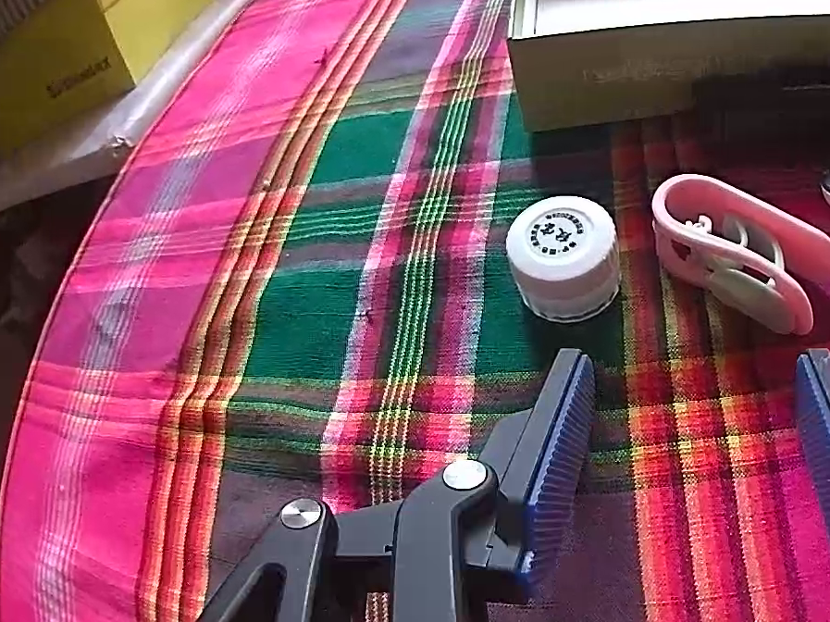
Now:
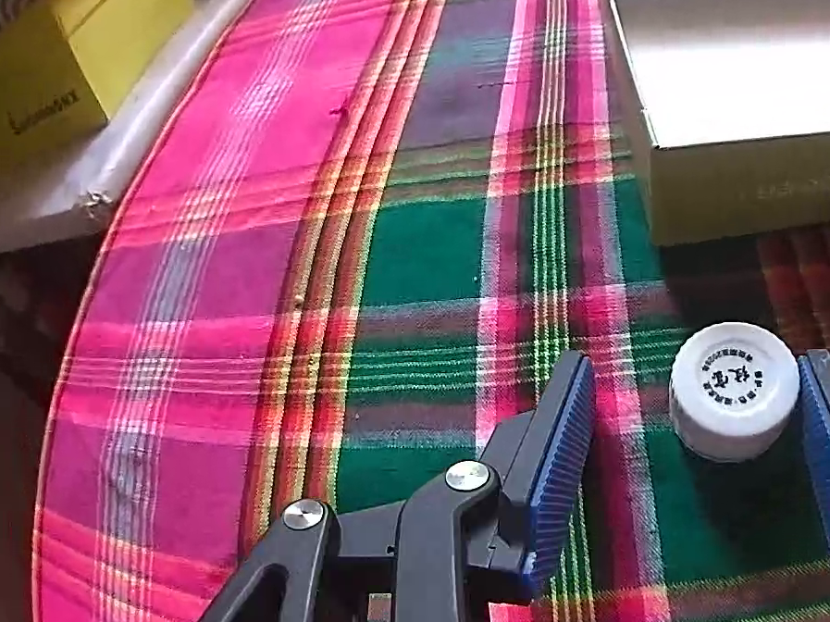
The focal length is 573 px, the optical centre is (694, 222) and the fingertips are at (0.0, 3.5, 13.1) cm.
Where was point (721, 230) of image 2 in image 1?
[581, 119]
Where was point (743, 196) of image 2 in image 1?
[585, 81]
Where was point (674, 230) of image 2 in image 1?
[539, 116]
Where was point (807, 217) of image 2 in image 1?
[658, 109]
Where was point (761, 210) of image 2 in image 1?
[605, 95]
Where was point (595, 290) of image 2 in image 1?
[477, 165]
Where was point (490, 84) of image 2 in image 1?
[438, 36]
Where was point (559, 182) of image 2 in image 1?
[470, 96]
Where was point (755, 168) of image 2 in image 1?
[592, 56]
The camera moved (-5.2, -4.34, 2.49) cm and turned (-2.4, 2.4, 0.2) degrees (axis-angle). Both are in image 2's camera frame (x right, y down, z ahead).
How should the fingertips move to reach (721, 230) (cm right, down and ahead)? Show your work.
Same point in image 1: (581, 119)
Lens distortion: small
Corrected for the turn = (581, 119) rotated by (2.4, -2.4, -0.2) degrees = (554, 93)
Parallax in x = 554 - 721 = -167 px
Pixels from centre = 554 - 694 = -140 px
Depth = (focal length * move right - pixels from centre * move ahead) / parallax = (573 * (-5.2) - (-140) * 2.49) / (-167) = (-2979.6 - (-348.6)) / (-167) = -2631 / (-167) = 15.8 cm
Right of the camera = (x - centre x) * depth / focal length = (721 - 694) * 15.8 / 573 = 0.7 cm
Down from the camera = (y - centre y) * depth / focal length = (230 - 222) * 15.8 / 573 = 0.2 cm
From the fingertips = (right, down, depth) - fingertips = (0.7, 0.2, 15.8) - (0.0, 3.5, 13.1) = (0.7, -3.3, 2.7) cm
Between the fingers? no
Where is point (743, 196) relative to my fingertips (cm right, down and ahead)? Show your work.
Same point in image 1: (585, 81)
Lens distortion: small
Corrected for the turn = (585, 81) rotated by (2.4, -2.4, -0.2) degrees = (558, 54)
Parallax in x = 558 - 743 = -185 px
Pixels from centre = 558 - 694 = -136 px
Depth = (focal length * move right - pixels from centre * move ahead) / parallax = (573 * (-5.2) - (-136) * 2.49) / (-185) = (-2979.6 - (-338.64)) / (-185) = -2640.96 / (-185) = 14.3 cm
Right of the camera = (x - centre x) * depth / focal length = (743 - 694) * 14.3 / 573 = 1.2 cm
Down from the camera = (y - centre y) * depth / focal length = (196 - 222) * 14.3 / 573 = -0.6 cm
From the fingertips = (right, down, depth) - fingertips = (1.2, -0.6, 14.3) - (0.0, 3.5, 13.1) = (1.2, -4.1, 1.2) cm
Between the fingers? no
